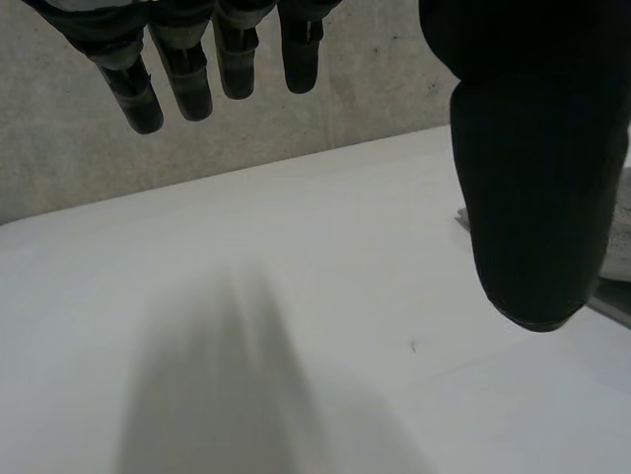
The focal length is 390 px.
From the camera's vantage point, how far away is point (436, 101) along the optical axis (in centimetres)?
74.0

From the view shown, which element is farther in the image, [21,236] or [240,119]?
[240,119]

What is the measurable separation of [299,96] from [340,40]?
0.114m

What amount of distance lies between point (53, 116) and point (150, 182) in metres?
0.158

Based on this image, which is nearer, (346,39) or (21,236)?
(21,236)

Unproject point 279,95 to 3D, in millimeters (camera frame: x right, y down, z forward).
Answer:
(-62, -242, 646)

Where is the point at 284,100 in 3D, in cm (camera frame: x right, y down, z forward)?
(-5.4, -23.6, 65.1)

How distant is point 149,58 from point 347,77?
0.319 metres

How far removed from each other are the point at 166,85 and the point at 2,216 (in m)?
0.318

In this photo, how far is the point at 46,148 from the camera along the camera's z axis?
22.43 inches

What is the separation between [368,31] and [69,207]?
568 mm

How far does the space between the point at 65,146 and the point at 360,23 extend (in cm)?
50.7

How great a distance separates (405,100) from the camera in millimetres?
720

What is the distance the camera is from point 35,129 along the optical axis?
21.94 inches

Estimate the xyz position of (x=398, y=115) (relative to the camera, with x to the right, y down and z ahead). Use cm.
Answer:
(15.5, -23.5, 72.6)

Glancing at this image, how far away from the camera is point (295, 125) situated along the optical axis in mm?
673

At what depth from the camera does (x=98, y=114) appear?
0.574 metres

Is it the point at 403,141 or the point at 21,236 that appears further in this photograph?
the point at 403,141

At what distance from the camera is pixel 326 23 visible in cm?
62.7

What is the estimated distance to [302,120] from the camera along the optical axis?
674 mm

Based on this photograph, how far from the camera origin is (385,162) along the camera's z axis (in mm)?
611
